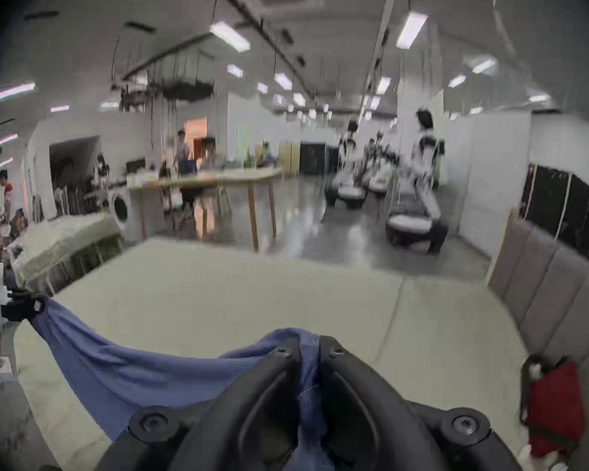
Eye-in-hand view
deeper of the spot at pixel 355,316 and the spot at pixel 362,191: spot at pixel 362,191
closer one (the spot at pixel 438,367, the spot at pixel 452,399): spot at pixel 452,399
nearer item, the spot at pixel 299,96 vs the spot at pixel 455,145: spot at pixel 455,145
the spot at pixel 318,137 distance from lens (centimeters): 741
